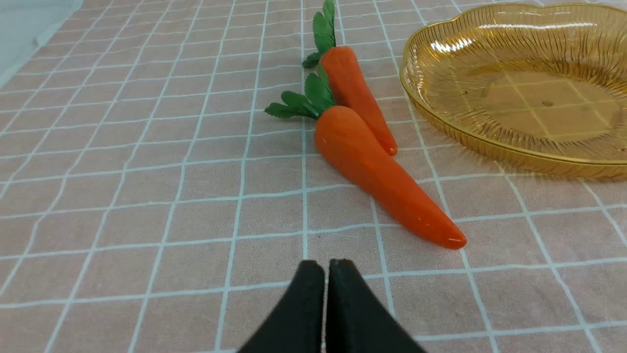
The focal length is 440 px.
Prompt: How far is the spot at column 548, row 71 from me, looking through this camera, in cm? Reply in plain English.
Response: In camera coordinates, the spot at column 548, row 71 has a depth of 41.1 centimetres.

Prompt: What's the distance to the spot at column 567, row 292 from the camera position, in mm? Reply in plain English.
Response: Seen from the camera, the spot at column 567, row 292 lies at a depth of 242 millimetres.

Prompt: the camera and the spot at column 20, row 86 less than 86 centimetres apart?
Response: yes

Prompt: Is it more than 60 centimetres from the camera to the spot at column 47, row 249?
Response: no

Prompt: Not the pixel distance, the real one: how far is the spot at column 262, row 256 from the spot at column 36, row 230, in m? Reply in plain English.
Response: The straight-line distance between the spot at column 262, row 256 and the spot at column 36, row 230 is 0.167 metres.

